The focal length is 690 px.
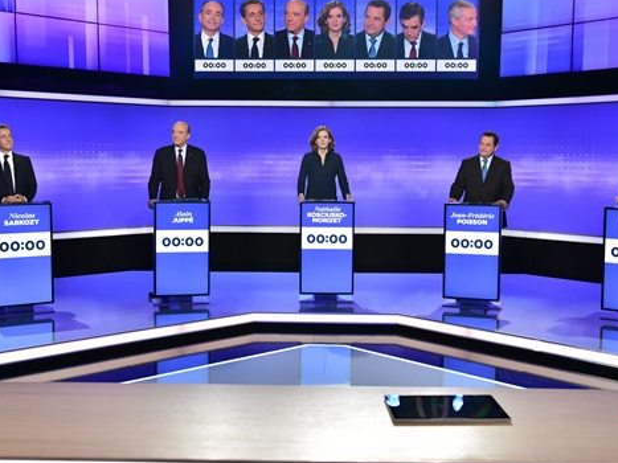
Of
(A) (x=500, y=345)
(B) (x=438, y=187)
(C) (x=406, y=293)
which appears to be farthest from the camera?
(B) (x=438, y=187)

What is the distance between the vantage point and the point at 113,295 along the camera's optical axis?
5.90 meters

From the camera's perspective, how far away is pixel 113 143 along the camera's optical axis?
7.06 m

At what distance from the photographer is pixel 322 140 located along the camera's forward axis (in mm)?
5816

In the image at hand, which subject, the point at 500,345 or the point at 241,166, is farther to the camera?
the point at 241,166

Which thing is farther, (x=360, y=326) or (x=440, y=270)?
(x=440, y=270)

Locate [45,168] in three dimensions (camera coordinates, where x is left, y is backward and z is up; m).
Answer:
(2.54, -6.62, 0.61)

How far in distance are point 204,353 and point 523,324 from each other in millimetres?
2245

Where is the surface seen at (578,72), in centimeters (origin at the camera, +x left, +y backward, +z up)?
(-252, -635, 149)

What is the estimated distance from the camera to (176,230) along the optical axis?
5389 millimetres

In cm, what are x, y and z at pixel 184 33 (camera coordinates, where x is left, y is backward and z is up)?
(126, -695, 201)

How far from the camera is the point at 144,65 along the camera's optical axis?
7.00m

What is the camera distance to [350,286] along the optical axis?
5.59 meters

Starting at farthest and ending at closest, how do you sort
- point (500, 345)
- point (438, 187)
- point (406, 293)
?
point (438, 187) > point (406, 293) > point (500, 345)

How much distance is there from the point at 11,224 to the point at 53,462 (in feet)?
13.1

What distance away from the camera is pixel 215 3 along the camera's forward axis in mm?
6911

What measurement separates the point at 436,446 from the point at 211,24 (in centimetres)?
624

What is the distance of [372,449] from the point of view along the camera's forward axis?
1330 millimetres

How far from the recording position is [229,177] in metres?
7.27

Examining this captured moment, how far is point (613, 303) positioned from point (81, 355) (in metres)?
3.70

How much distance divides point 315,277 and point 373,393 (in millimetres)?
3907

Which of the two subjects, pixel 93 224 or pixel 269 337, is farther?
pixel 93 224

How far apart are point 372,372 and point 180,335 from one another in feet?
4.70
